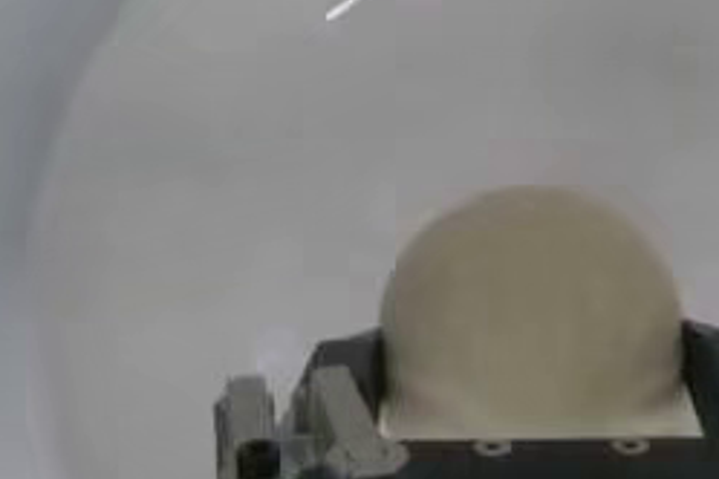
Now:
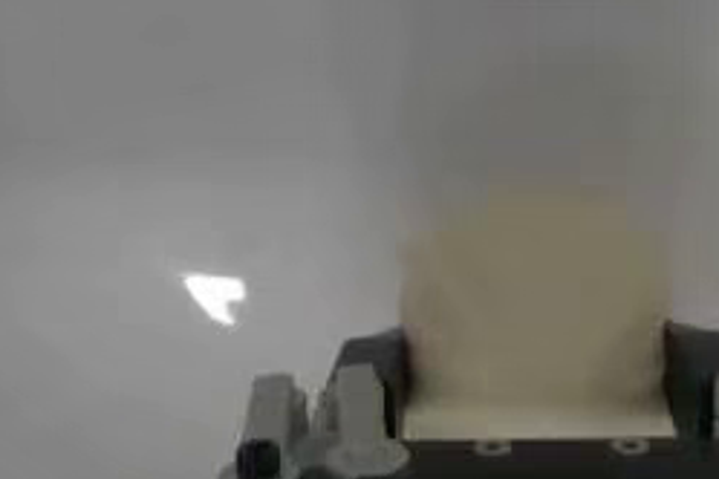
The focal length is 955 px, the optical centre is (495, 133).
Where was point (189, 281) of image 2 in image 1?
out of view
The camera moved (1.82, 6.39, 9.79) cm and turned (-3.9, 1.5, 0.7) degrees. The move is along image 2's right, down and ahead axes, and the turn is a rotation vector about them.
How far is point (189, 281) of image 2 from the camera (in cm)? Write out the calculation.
Same point in image 1: out of view, so can't triangulate
Estimated depth: about 22.9 cm
